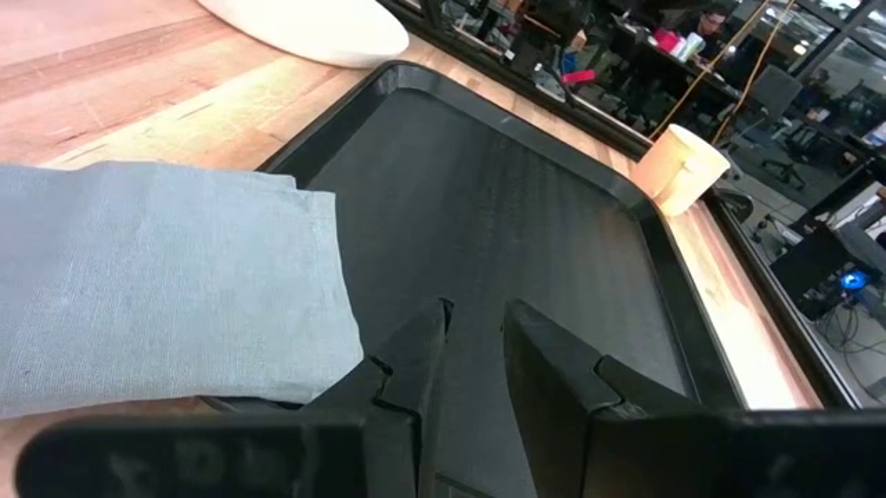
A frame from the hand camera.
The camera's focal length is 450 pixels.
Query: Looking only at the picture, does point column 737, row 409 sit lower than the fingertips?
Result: Yes.
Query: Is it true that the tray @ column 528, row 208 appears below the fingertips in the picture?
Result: No.
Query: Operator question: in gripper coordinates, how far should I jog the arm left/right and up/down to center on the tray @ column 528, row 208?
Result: 0.069 metres to the right, then 0.053 metres down.
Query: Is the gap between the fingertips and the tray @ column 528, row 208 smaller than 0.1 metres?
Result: No.
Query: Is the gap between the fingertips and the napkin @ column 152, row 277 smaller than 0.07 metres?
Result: No.
